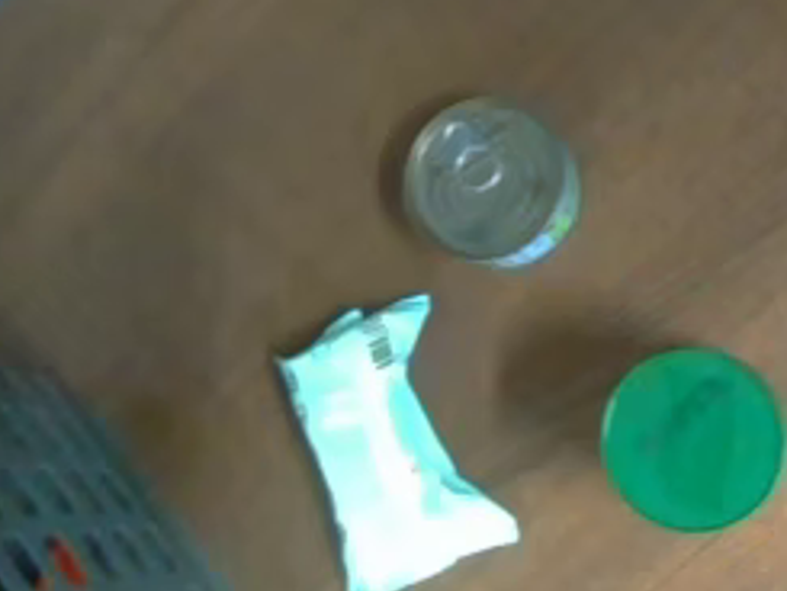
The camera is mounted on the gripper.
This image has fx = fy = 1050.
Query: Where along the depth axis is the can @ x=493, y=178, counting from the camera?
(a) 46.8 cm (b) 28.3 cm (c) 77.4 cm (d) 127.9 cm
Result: a
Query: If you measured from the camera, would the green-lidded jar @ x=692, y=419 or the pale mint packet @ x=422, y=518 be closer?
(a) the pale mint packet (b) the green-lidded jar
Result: b
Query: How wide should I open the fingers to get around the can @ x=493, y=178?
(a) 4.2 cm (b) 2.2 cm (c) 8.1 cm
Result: c
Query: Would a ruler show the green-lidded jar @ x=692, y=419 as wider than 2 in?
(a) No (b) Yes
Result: b
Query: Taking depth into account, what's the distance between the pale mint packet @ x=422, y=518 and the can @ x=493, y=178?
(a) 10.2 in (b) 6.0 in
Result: b
